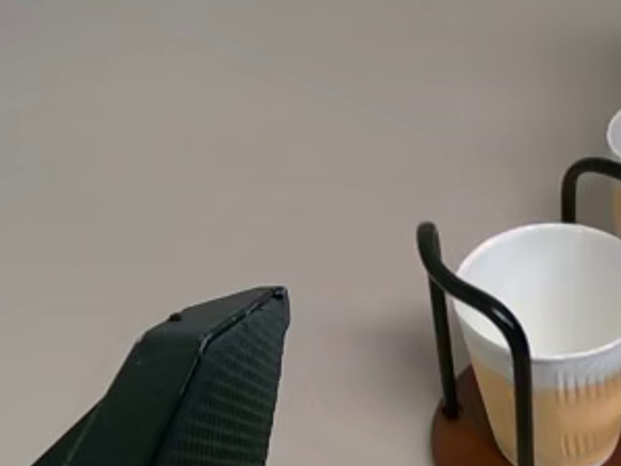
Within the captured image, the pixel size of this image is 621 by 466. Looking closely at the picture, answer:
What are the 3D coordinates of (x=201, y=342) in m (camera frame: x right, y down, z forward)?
(-0.010, 0.010, 0.078)

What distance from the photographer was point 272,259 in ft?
1.524

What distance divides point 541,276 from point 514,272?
1.1cm

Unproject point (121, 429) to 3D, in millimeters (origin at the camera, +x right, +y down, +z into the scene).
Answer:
(-15, 16, 69)

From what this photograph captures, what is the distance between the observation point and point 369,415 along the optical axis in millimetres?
370

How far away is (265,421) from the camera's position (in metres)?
0.096

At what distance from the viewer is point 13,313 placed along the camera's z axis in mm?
477

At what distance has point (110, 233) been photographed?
518 mm

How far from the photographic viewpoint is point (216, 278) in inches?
18.19

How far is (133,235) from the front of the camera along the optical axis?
51.1 cm

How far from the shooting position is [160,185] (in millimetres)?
549

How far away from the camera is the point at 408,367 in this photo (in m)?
0.384

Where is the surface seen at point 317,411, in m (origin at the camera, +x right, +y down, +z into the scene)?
(0.004, 0.082, 0.377)
